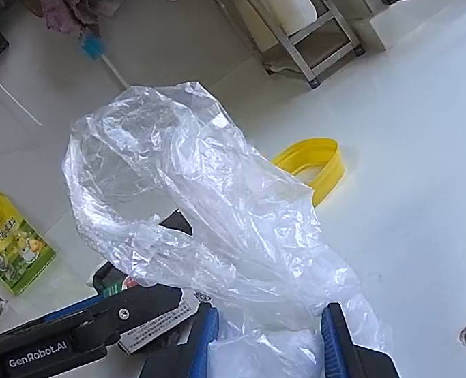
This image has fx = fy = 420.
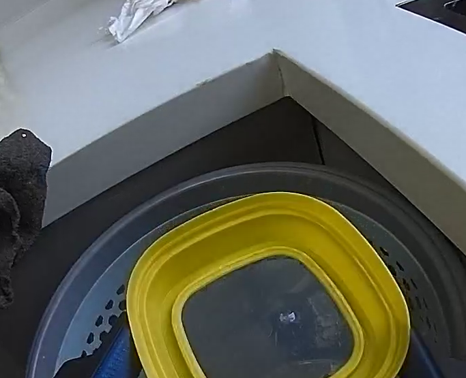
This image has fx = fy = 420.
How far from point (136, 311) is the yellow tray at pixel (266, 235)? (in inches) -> roughly 1.9 inches
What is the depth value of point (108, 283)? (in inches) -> roughly 11.6 inches
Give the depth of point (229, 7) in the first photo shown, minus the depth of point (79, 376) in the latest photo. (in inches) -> 20.6 inches
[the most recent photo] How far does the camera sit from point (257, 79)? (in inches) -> roughly 10.6 inches
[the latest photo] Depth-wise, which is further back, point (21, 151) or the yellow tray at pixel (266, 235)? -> point (21, 151)
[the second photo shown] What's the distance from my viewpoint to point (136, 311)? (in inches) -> roughly 4.4 inches
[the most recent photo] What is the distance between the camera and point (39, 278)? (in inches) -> roughly 11.7 inches
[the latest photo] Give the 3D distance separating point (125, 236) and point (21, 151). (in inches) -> roughly 4.7 inches
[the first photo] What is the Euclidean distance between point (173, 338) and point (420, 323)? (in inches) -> roughly 6.6 inches
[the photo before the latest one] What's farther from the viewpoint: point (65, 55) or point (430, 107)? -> point (65, 55)
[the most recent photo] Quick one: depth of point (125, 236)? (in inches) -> roughly 11.6 inches
